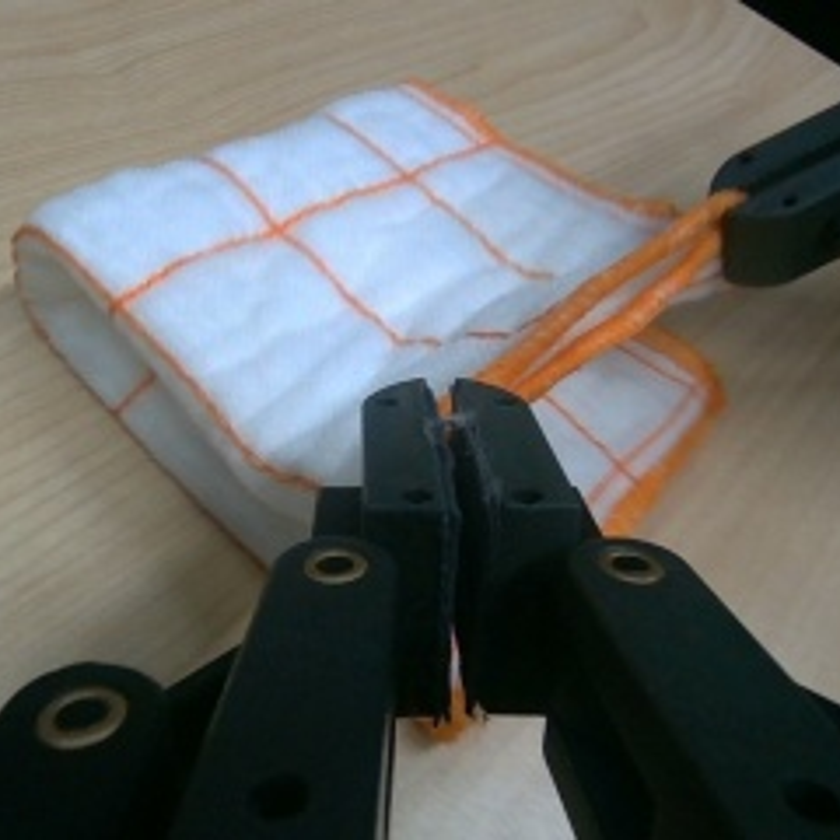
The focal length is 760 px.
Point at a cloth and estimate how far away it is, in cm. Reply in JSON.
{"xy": [390, 229], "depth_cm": 20.1}
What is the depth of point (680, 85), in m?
0.342
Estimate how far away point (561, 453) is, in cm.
18.4
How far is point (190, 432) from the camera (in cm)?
15.8
